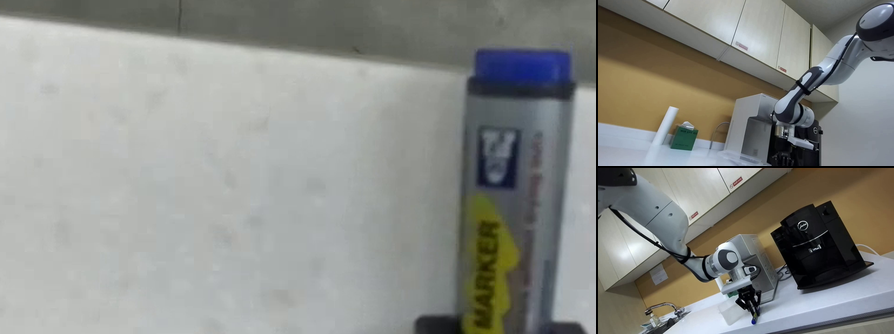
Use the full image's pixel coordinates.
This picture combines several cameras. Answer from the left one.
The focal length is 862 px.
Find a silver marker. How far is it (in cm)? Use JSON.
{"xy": [520, 211], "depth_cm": 15.0}
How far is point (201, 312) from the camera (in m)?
0.172
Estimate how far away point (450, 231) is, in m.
0.169
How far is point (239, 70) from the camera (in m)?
0.158
